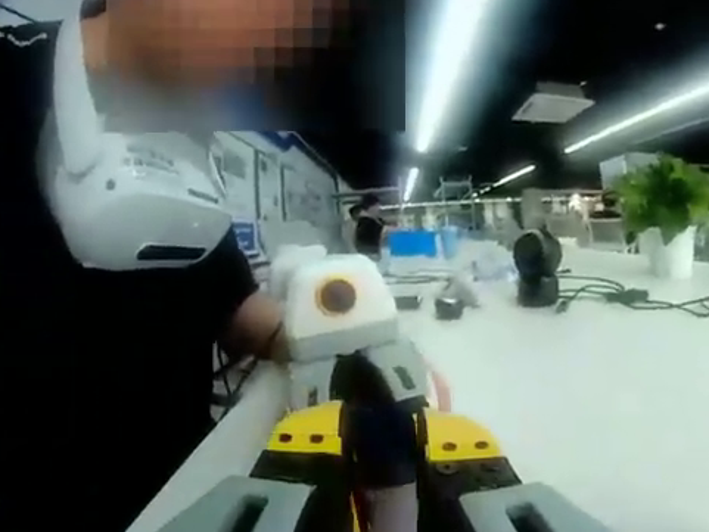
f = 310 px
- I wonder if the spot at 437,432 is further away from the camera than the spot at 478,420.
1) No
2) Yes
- 1
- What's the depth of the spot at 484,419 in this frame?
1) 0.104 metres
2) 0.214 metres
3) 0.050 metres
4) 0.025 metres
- 2
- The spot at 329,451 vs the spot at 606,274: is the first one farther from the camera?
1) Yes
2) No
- 2
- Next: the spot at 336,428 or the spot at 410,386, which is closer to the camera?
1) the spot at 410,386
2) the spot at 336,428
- 2
